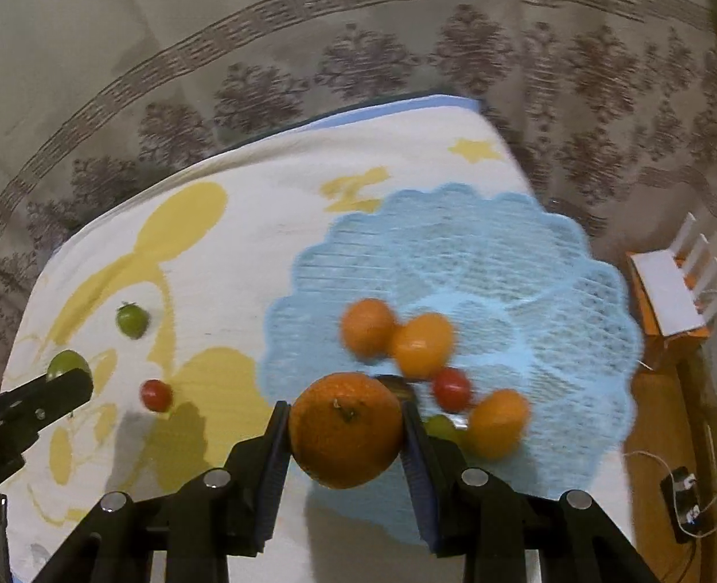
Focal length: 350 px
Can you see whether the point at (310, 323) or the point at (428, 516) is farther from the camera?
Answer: the point at (310, 323)
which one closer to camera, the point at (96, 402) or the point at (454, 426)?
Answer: the point at (454, 426)
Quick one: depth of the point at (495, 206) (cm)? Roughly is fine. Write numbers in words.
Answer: twenty-two centimetres
